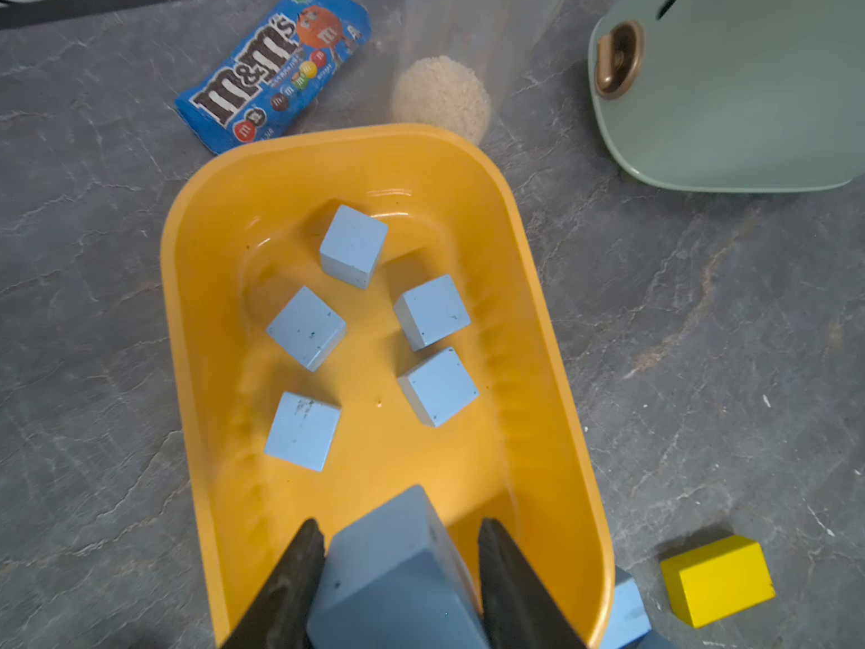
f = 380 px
Which edge of the photo, right or left, is the blue candy packet at <246, 102> nearer to?
Answer:
Left
If the photo were flipped upside down, which of the light-blue block at <305, 328> or the blue candy packet at <246, 102> would end up nearer the bottom edge?
Answer:
The blue candy packet
If the blue block at <432, 314> and the blue candy packet at <246, 102> traded places in a tray, with the blue candy packet at <246, 102> moving to where the blue block at <432, 314> is, which way in the image would the blue candy packet at <246, 102> move, right or left?
Answer:
Right
